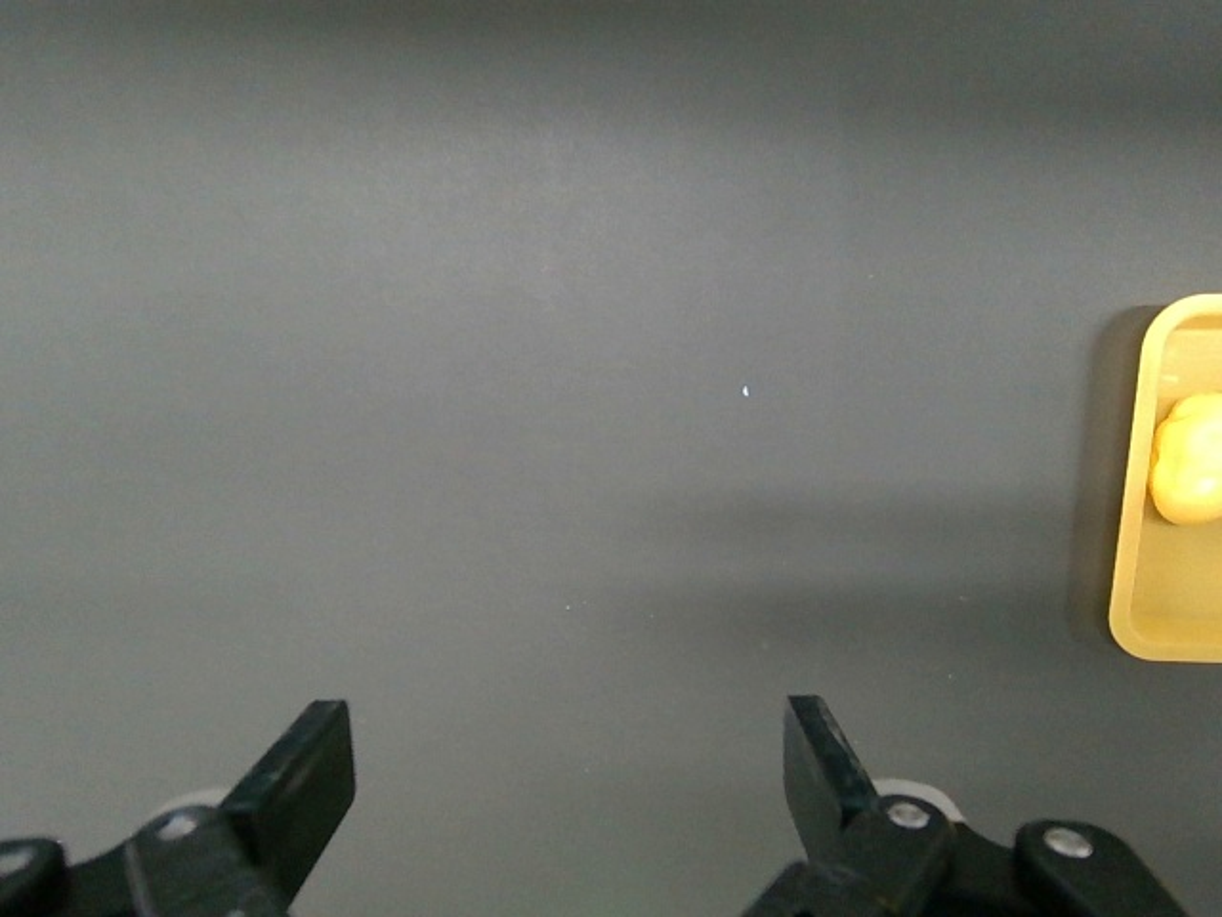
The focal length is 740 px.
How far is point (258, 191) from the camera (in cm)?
55.1
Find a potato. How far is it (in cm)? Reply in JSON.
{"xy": [1188, 459], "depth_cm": 51.2}
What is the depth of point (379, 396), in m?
0.572
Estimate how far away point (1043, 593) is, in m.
0.562
